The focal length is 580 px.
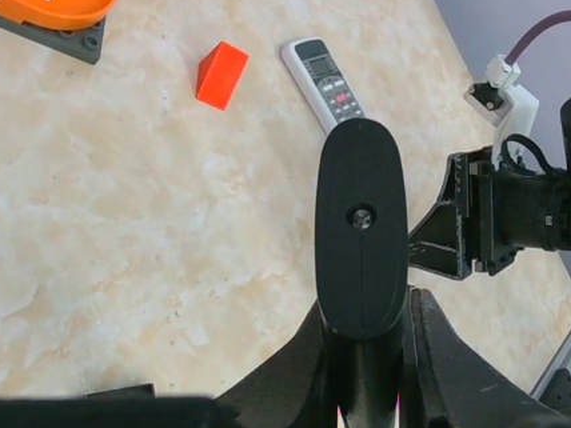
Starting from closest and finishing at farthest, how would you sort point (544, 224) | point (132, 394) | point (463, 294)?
point (132, 394)
point (544, 224)
point (463, 294)

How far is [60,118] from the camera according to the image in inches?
15.42

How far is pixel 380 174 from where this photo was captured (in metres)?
0.095

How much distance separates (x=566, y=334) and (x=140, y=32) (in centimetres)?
61.2

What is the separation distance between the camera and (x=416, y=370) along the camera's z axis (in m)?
0.099

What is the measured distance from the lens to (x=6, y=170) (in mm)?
360

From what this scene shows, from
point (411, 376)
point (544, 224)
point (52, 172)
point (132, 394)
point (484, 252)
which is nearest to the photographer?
point (411, 376)

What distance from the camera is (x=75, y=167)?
0.385 m

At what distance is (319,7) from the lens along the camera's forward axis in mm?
611

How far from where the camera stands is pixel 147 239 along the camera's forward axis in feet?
1.304

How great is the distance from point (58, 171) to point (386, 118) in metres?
0.352

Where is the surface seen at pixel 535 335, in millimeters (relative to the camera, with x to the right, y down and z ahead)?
(303, 148, 658)

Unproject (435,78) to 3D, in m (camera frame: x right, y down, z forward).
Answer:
(0.192, -0.174, 0.718)

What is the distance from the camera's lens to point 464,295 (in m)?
0.595

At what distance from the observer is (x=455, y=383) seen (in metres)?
0.089

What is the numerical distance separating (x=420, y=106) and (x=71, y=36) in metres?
0.401

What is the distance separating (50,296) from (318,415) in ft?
0.956

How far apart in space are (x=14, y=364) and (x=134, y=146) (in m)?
0.160

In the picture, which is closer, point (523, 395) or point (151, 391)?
point (523, 395)

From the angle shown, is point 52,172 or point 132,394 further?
point 52,172

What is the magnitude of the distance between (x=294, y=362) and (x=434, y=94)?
2.138ft

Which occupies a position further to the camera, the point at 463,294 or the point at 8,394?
the point at 463,294

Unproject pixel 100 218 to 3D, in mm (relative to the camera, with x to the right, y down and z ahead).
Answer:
(-113, 3, 383)
